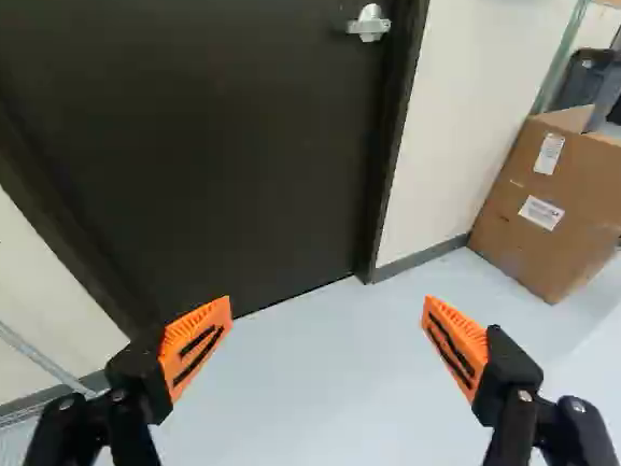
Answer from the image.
Q: distance from the closed dark door at 213,136 to the pale floor at 322,395? Reply in plain English.
A: I get 89.6 cm.
Q: does the cardboard box at 569,200 sit further than 60 cm away from the lens
A: yes
Q: If you stretched a string from the cardboard box at 569,200 straight to the spot at pixel 351,107, how long would it be? Reply in plain English.
A: Looks like 94.7 cm.
Q: Give an estimate of the distance between the spot at pixel 520,329 and the spot at pixel 240,43. Reply in plain English.
A: It comes to 142.8 cm.
Q: I'd like to know how much farther the spot at pixel 412,184 is than the pale floor at 322,395 from where the camera is. Reply in plain English.
A: Roughly 13.5 cm farther from the camera.
Q: What depth does the camera see the closed dark door at 213,136 at? Reply in plain English.
A: Its depth is about 72.0 cm.
Q: Estimate the camera's range to the spot at pixel 334,322. Reply in plain English.
A: Depth: 109.0 cm.
